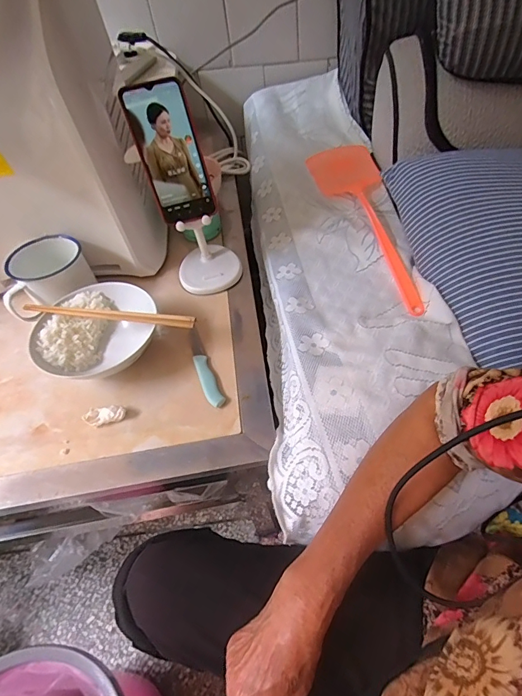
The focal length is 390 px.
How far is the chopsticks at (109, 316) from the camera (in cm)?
49.7
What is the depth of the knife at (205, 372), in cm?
51.8
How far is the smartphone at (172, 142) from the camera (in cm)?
50.2
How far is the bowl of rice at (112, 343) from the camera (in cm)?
52.1
